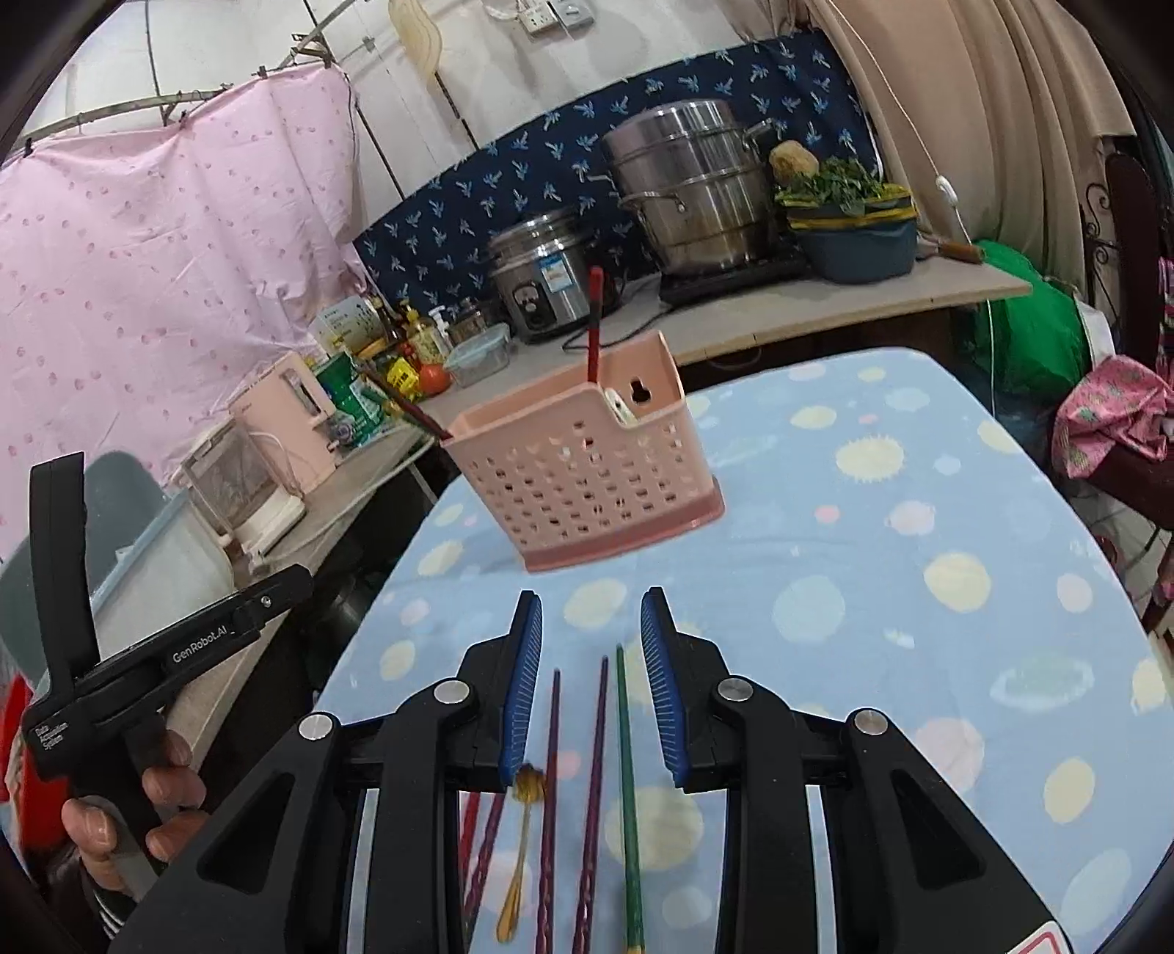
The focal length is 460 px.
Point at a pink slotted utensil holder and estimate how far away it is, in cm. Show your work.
Location: (587, 477)
Edges: (485, 504), (693, 421)
Size in pixels = √((693 - 485)² + (504 - 421)²) = 224 px
Physical size ≈ 17.8 cm
Distance = focal length · physical size / size in pixels = 460 · 17.8 / 224 = 36.6 cm
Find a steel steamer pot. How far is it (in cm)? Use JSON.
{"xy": [690, 183], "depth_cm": 60.4}
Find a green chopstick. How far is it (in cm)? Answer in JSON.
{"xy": [627, 770], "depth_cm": 22.0}
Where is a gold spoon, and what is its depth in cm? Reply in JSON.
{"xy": [521, 844], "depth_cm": 20.3}
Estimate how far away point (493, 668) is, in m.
0.087
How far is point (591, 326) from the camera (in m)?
0.281
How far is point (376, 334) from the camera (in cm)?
116.9
